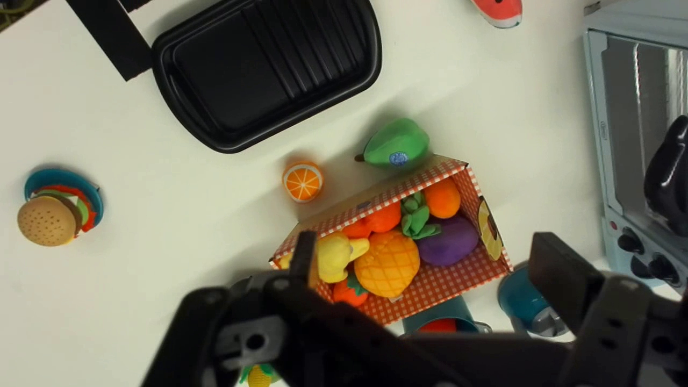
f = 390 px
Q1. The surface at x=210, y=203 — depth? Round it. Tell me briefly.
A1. 55 centimeters.

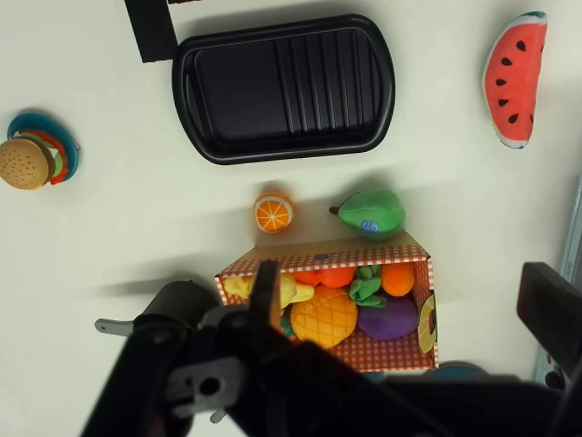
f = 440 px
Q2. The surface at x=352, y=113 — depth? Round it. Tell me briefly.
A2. 53 centimeters.

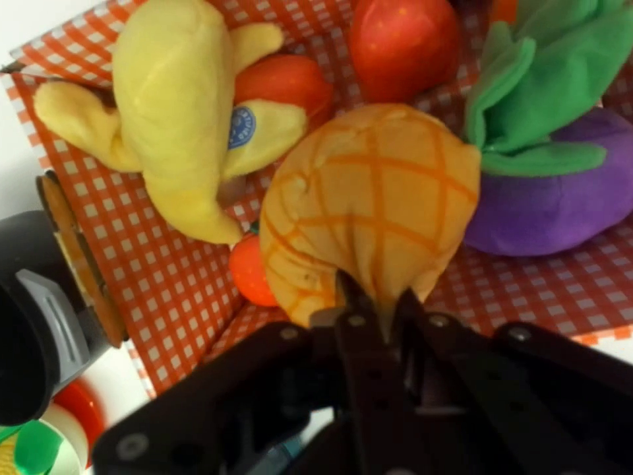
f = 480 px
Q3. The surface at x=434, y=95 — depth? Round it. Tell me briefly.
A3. 25 centimeters.

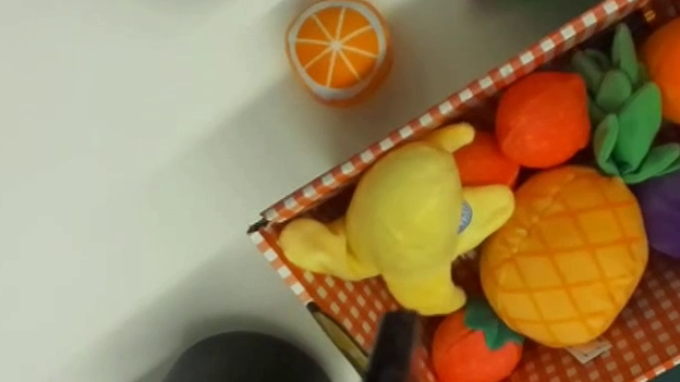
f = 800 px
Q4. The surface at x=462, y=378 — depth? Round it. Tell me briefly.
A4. 43 centimeters.

